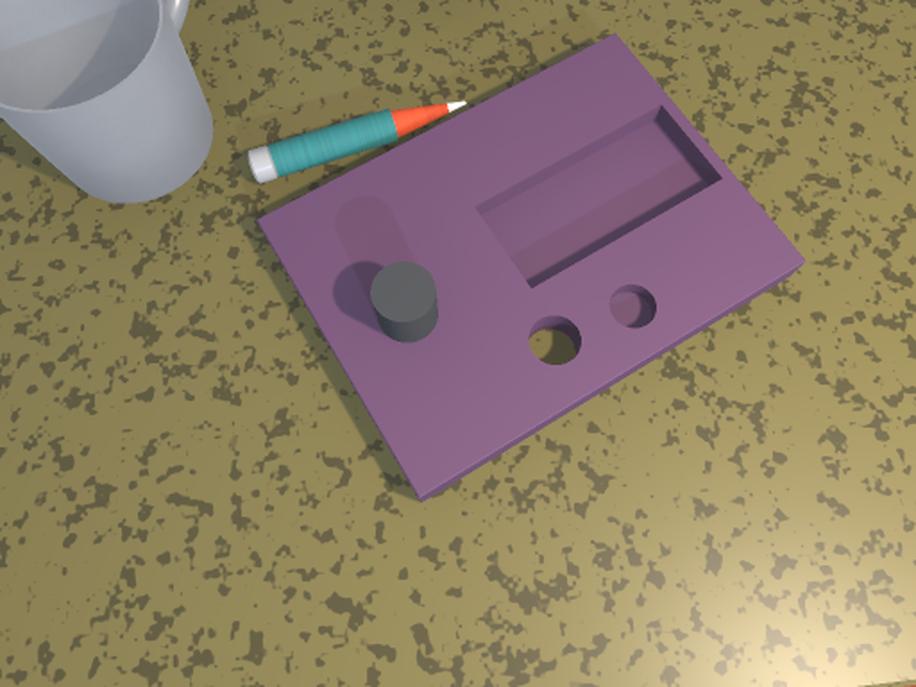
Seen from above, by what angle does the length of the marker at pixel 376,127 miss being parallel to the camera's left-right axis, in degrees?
20°.
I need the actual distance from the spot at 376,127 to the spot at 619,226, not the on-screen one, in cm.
10.5 centimetres.
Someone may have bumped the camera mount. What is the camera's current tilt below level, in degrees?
71°.
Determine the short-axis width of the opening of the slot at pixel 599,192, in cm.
4.0 centimetres.
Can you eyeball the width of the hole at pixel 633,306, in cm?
1.7 centimetres.
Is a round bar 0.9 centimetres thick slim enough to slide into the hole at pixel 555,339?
Yes.
